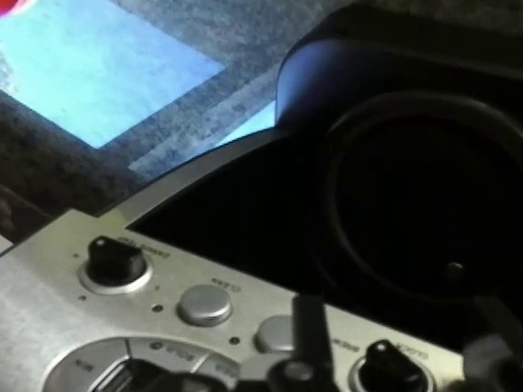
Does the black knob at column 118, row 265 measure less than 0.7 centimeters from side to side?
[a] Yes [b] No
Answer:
[b] No
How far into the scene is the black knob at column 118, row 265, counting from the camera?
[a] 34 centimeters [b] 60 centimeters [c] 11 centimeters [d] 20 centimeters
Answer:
[d] 20 centimeters
